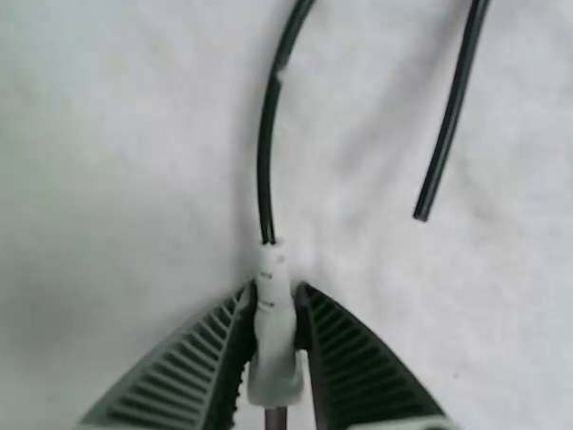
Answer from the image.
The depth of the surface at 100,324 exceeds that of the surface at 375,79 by 0.029 meters.
